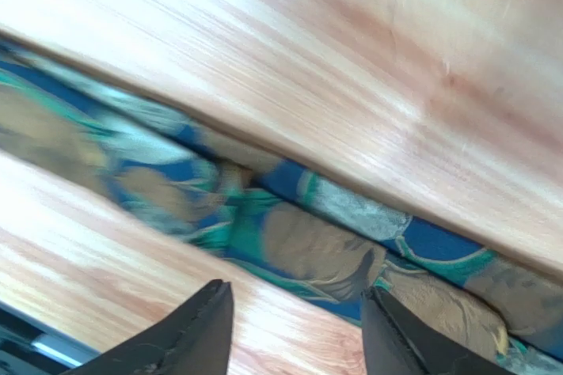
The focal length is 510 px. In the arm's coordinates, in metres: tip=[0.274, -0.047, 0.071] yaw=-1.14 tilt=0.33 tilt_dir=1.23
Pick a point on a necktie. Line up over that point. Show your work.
Necktie: at (308, 244)
Where the gripper would land: (331, 194)
Offset right in the picture ~ -0.010 m
Offset up in the picture ~ -0.026 m
Picture right, in the arm's axes = (cos(yaw), sin(yaw)) = (cos(-1.14), sin(-1.14)) = (0.418, -0.909)
Picture up, in the arm's axes = (-sin(yaw), cos(yaw)) = (0.909, 0.418)
Move = offset right * picture right + offset up * picture up = -0.010 * (0.418, -0.909) + (-0.026) * (0.909, 0.418) = (-0.028, -0.002) m
Goal = tip + move = (0.274, -0.047) + (-0.028, -0.002) = (0.246, -0.049) m
Length of the move = sqrt((-0.028)**2 + (-0.002)**2) = 0.028 m
Lined up before moving (within 0.02 m)? 0.028 >= 0.02, so no
